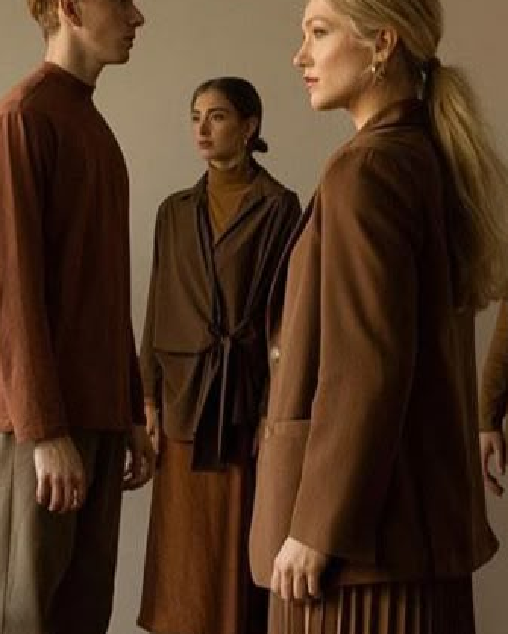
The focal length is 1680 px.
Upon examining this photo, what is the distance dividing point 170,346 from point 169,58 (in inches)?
47.4

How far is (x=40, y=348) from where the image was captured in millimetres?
2751

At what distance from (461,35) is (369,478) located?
3.01m

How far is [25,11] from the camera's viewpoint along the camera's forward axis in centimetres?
477

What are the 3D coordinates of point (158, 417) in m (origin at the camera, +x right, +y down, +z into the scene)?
(-0.23, 0.24, 4.01)

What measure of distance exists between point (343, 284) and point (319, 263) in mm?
74

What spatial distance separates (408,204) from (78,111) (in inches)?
42.0

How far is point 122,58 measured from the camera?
3011 mm

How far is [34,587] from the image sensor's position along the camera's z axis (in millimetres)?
2804

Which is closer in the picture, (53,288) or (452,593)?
(452,593)

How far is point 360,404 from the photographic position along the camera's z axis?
1.97 metres

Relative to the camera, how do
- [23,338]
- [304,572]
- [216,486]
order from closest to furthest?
1. [304,572]
2. [23,338]
3. [216,486]

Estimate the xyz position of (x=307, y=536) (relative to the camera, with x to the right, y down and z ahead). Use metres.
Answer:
(0.06, 0.26, 2.00)

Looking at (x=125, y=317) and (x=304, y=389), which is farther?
(x=125, y=317)

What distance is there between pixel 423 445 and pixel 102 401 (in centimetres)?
96

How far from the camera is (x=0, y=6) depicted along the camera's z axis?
4.78 meters

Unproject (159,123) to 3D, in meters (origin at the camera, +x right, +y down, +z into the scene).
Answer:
(-0.27, -0.55, 4.81)

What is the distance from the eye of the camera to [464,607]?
2144mm

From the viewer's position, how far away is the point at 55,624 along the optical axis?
3.00 m

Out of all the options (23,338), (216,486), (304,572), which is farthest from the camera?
(216,486)

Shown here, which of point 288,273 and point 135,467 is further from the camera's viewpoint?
point 135,467

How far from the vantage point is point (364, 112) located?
7.04 feet

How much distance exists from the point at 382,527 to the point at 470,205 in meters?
0.42
